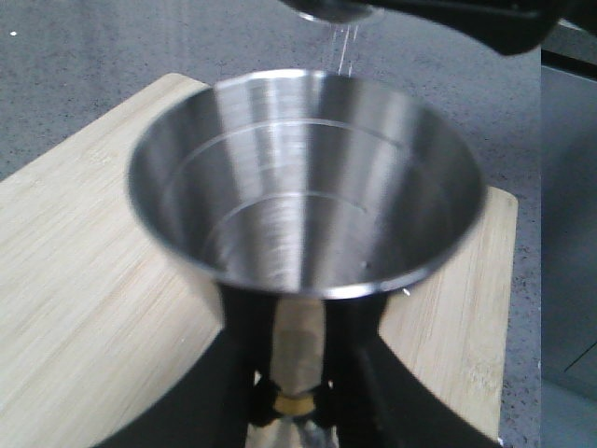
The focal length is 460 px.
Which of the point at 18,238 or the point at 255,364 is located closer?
the point at 255,364

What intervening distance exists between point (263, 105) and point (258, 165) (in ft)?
0.05

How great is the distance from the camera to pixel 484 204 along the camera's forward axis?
84 mm

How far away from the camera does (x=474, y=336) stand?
0.751 feet

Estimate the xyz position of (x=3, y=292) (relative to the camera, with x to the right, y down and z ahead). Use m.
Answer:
(-0.134, 0.039, 0.210)

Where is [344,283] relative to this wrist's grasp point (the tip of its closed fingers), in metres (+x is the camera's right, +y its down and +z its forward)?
(0.013, -0.012, 0.010)

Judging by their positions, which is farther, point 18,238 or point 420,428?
point 18,238

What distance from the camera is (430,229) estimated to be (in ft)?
0.34

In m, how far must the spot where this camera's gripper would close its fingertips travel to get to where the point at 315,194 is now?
0.04

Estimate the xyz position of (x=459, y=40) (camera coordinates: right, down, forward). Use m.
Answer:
(0.192, -0.198, 0.557)

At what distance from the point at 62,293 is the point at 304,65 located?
32.0 centimetres

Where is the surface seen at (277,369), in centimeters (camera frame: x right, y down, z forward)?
(-0.4, 2.9, 8.1)

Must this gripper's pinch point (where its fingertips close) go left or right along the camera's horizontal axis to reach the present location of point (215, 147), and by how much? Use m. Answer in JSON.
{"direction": "left", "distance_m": 0.019}

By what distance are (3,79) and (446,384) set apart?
1.239ft

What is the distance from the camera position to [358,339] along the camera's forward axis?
82mm

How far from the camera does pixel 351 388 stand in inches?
3.03

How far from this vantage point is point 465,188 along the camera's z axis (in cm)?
9.3

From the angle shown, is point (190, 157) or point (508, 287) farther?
point (508, 287)

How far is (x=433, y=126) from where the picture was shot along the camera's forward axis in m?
0.10

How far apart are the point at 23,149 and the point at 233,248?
25.4 cm

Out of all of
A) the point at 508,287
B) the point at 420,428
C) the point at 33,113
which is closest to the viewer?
the point at 420,428

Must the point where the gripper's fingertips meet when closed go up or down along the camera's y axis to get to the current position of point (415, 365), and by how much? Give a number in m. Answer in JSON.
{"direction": "down", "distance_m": 0.040}

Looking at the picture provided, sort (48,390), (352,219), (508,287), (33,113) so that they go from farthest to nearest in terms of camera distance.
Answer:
1. (33,113)
2. (508,287)
3. (48,390)
4. (352,219)

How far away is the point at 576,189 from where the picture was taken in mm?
827

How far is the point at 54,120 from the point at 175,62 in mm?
128

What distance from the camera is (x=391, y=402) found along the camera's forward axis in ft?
0.23

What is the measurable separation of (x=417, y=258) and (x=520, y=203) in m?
0.27
